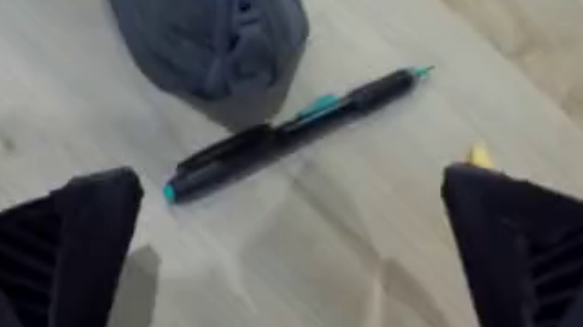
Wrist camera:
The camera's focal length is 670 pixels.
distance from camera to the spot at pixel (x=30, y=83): 28.8 cm
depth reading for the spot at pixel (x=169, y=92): 30.0 cm
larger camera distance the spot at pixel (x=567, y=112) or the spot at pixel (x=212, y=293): the spot at pixel (x=567, y=112)
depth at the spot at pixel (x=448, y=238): 30.5 cm
